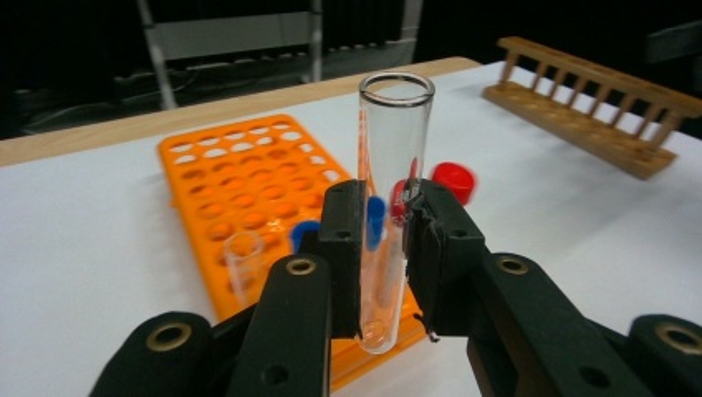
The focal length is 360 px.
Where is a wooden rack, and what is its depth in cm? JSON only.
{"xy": [634, 153], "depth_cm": 41.4}
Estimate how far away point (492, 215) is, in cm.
33.2
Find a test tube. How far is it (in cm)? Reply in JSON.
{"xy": [396, 93], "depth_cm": 7.6}
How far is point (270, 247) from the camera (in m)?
0.221
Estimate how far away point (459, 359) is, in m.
0.223
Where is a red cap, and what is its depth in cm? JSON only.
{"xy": [452, 174], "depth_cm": 16.3}
